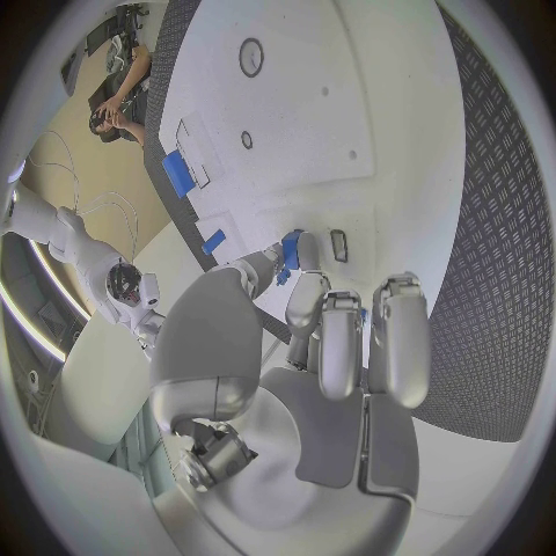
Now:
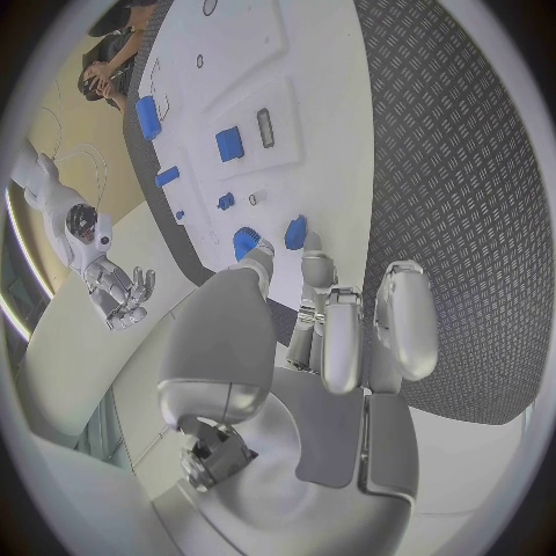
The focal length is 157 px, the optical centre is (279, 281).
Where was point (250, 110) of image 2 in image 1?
[322, 221]
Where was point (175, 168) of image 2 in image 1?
[220, 232]
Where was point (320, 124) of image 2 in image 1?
[397, 257]
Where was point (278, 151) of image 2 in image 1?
[351, 267]
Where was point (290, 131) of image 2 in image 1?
[366, 257]
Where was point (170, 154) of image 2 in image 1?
[210, 211]
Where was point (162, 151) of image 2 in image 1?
[198, 203]
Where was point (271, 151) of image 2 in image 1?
[343, 264]
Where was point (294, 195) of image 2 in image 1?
[359, 294]
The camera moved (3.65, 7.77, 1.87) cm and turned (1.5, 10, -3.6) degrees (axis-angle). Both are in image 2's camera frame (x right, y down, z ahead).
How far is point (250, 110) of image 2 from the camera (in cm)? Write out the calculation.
Match in image 1: (322, 221)
Lens distortion: too large to triangulate
Estimated depth ≈ 9.5 cm
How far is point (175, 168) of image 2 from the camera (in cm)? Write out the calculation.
Match in image 1: (220, 232)
Lens distortion: too large to triangulate
Estimated depth ≈ 18.4 cm
